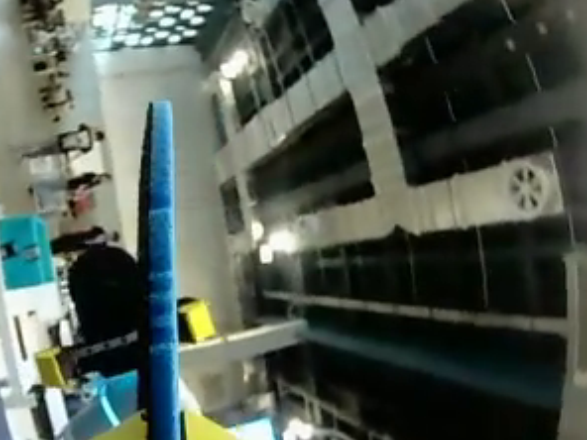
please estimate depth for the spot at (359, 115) 5.64 metres
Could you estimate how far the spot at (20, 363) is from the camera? 1.27 metres
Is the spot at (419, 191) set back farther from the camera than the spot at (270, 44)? no
